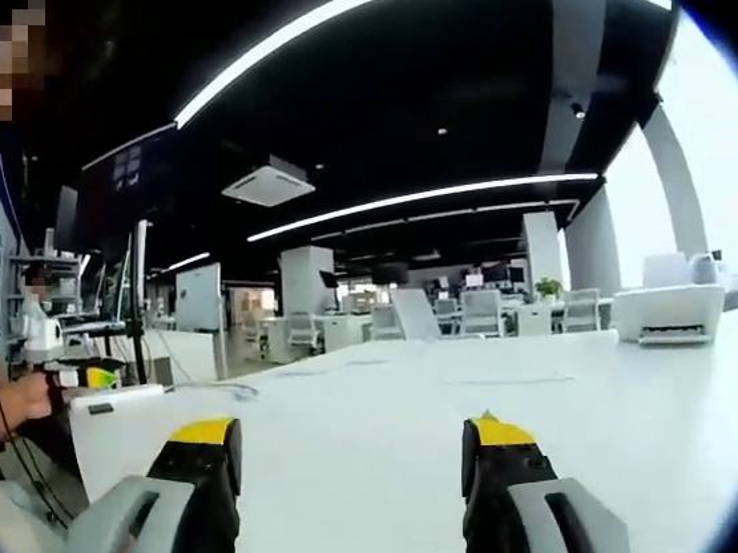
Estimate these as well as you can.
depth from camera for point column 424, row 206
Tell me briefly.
Roughly 4.83 metres from the viewpoint.
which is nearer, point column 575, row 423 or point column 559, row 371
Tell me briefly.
The nearer one is point column 575, row 423.
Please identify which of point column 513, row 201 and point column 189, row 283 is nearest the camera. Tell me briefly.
Point column 189, row 283, by the look of it.
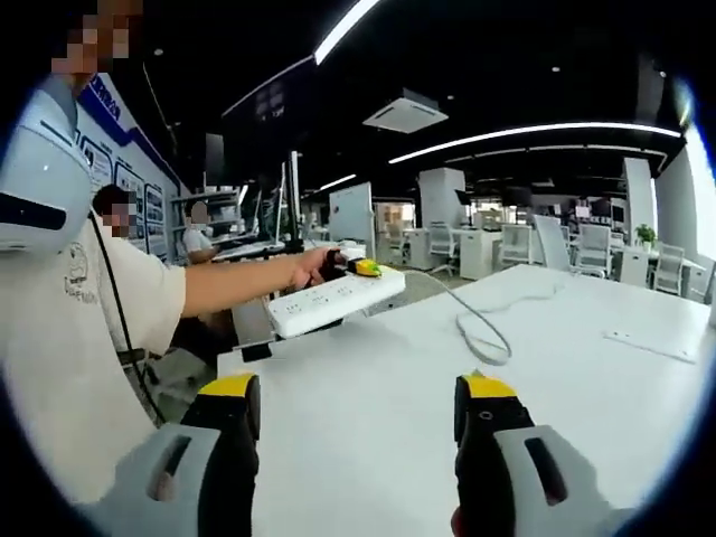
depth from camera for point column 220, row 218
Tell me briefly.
Roughly 3.95 metres from the viewpoint.
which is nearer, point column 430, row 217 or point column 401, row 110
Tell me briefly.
The nearer one is point column 401, row 110.
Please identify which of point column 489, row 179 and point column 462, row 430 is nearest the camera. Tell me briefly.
Point column 462, row 430, by the look of it.
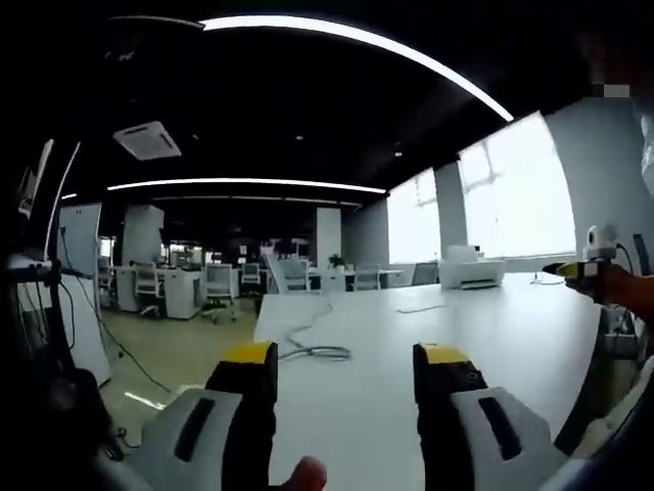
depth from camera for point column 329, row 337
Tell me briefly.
Roughly 0.46 metres from the viewpoint.
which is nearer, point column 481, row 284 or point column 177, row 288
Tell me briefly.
The nearer one is point column 481, row 284.
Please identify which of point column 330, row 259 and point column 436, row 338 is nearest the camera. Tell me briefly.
Point column 436, row 338, by the look of it.
